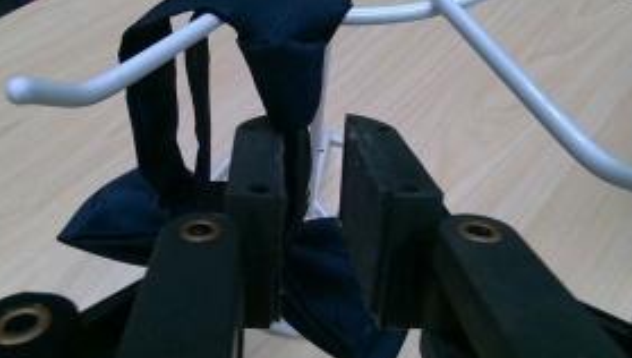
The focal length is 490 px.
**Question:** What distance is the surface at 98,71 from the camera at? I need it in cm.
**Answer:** 36.0

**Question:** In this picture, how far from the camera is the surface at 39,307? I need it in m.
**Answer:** 0.060

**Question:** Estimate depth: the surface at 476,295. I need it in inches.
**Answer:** 2.6

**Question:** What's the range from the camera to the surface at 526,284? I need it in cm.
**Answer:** 6.7

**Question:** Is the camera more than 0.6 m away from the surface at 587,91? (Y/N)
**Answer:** N.

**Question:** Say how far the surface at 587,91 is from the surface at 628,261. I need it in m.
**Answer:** 0.140

